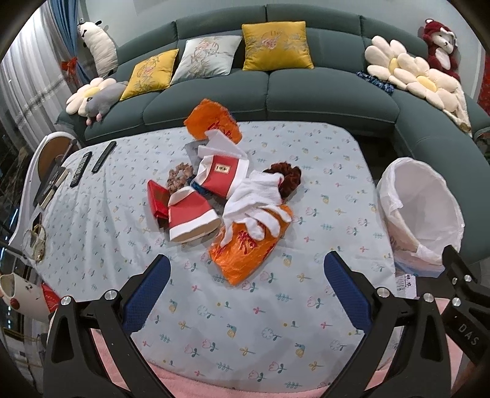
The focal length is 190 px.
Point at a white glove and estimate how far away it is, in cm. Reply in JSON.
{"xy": [257, 194], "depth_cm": 29.4}
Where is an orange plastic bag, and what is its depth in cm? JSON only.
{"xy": [239, 257], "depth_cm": 25.4}
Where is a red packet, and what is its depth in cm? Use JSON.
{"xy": [159, 197], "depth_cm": 33.2}
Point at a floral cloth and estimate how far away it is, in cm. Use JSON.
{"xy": [279, 332], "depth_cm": 20.5}
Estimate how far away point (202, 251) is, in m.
0.293
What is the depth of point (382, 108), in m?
0.664
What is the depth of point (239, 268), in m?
0.249
